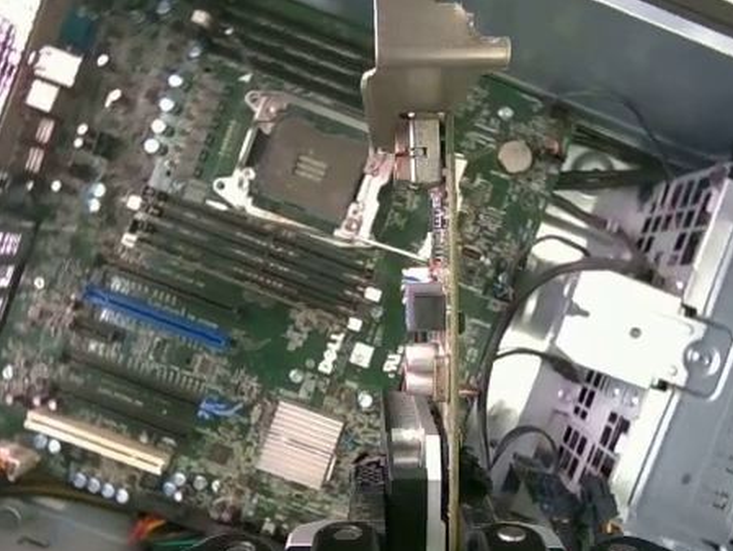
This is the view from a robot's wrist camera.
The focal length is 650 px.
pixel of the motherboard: <242, 268>
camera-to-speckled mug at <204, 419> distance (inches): Speckled mug not found
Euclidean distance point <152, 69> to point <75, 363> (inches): 7.2
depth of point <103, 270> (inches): 15.4
